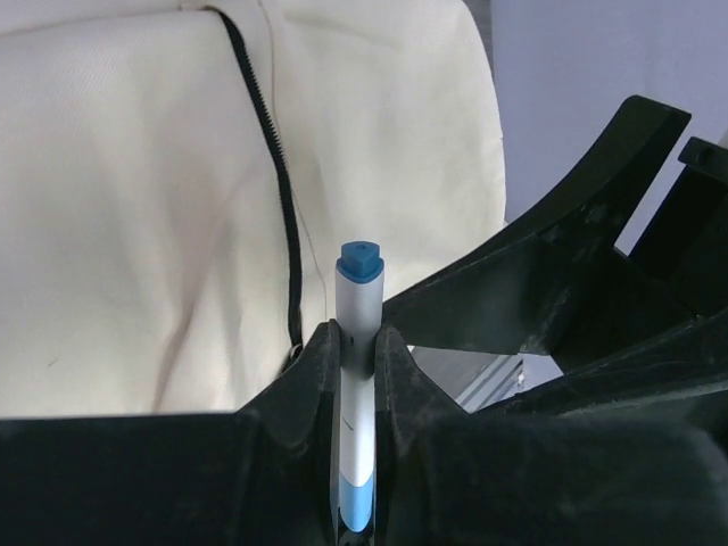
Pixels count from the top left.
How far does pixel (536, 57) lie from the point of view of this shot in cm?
Approximately 56.9 cm.
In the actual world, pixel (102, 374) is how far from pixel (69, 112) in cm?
Approximately 9.5 cm.
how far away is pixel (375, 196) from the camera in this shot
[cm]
Approximately 30.3 cm.
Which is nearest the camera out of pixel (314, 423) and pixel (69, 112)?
Pixel (314, 423).
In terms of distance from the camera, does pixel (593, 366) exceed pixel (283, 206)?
No.
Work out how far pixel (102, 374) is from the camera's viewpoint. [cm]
Approximately 18.5 cm.
